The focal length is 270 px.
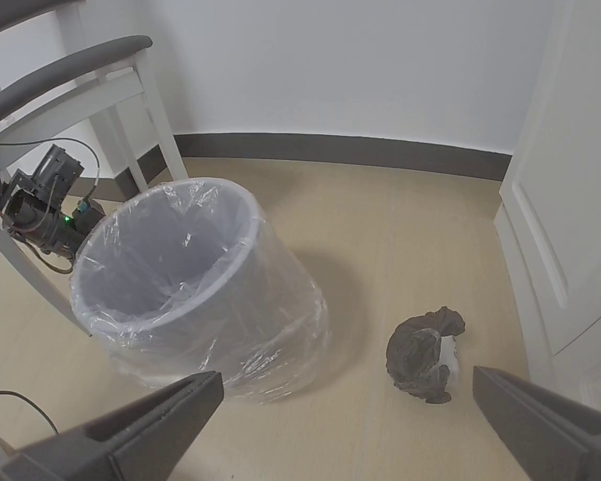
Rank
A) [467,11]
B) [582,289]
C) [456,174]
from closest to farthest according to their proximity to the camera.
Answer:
[582,289] < [467,11] < [456,174]

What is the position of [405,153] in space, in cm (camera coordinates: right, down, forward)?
(30.2, -25.7, 73.5)

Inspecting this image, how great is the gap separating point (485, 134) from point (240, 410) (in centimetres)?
84.3

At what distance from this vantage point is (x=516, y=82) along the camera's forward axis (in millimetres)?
485

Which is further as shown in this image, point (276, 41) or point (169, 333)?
point (276, 41)

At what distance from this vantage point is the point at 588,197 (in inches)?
8.60

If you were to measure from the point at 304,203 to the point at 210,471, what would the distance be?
588 mm

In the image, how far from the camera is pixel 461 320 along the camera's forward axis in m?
0.258

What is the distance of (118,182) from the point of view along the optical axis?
777 mm

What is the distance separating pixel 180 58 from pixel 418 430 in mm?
1074

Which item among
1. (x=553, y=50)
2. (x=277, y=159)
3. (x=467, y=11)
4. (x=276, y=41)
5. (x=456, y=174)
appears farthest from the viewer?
(x=277, y=159)

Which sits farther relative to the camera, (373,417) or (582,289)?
(373,417)

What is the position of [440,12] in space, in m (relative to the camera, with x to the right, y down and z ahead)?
(0.298, -0.525, 0.451)

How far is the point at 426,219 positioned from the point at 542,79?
39.2 cm

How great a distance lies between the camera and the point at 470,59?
19.62 inches

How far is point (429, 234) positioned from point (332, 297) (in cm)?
27.2

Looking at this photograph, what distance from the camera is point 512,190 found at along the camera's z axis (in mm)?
441

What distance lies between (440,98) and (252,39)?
529 millimetres

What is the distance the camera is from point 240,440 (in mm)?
336

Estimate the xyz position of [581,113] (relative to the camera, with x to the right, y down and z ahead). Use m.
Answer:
(0.369, -0.175, 0.223)

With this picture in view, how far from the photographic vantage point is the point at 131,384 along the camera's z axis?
1.343ft

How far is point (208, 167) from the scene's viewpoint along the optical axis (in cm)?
91.7

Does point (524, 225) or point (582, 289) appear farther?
point (524, 225)
